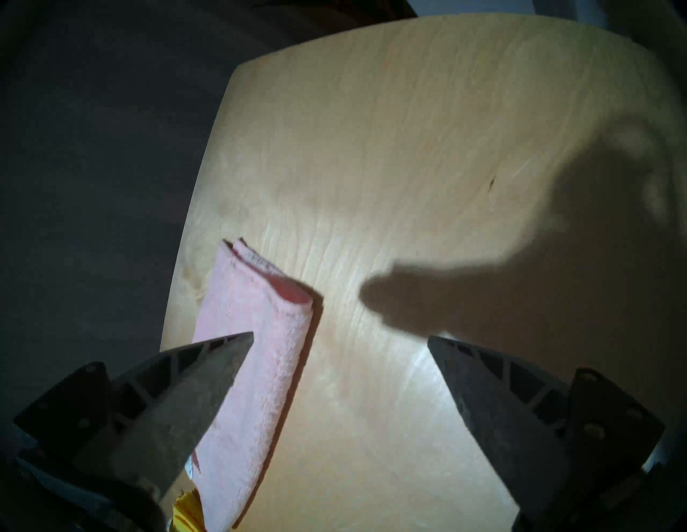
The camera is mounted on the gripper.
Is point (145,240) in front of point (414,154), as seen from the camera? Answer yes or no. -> No
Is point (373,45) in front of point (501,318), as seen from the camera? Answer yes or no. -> No
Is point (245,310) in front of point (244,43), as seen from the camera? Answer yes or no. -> Yes
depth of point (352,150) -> About 0.194m
